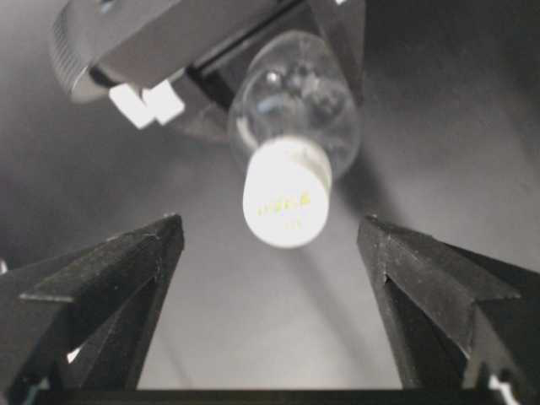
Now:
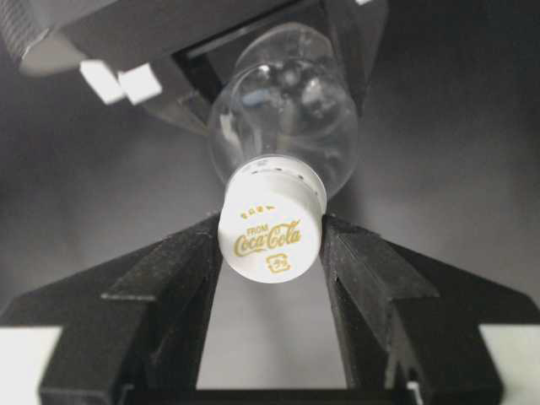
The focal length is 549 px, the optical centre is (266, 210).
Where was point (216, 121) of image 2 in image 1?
[234, 126]
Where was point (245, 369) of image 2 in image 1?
[305, 357]
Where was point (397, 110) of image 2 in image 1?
[399, 92]
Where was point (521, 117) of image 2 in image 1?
[515, 77]
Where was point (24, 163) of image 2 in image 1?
[80, 200]
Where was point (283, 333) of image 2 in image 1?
[334, 318]
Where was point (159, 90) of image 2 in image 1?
[182, 108]
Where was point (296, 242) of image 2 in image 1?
[307, 204]
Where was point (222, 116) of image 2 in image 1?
[238, 121]
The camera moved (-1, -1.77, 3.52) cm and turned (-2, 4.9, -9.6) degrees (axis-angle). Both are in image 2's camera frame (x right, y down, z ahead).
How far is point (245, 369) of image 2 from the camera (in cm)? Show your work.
Same point in image 1: (305, 357)
Lens distortion: small
Without the rotation = (305, 357) rotated by (2, -4.9, 9.6) degrees = (235, 337)
Disparity in y = 337 - 369 = -32 px
Pixels from centre = 337 - 210 = 127 px
Depth = (focal length * move down - pixels from centre * move ahead) / disparity = (549 * (-1.77) - 127 * 3.52) / (-32) = (-971.73 - 447.04) / (-32) = -1418.77 / (-32) = 44.3 cm
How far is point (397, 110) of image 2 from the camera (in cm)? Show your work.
Same point in image 1: (399, 92)
Lens distortion: small
Without the rotation = (399, 92) rotated by (2, -4.9, 9.6) degrees = (370, 94)
Disparity in x = 370 - 397 = -27 px
Pixels from centre = 370 - 266 = 104 px
Depth = (focal length * move right - pixels from centre * move ahead) / disparity = (549 * (-1) - 104 * 3.52) / (-27) = (-549 - 366.08) / (-27) = -915.08 / (-27) = 33.9 cm
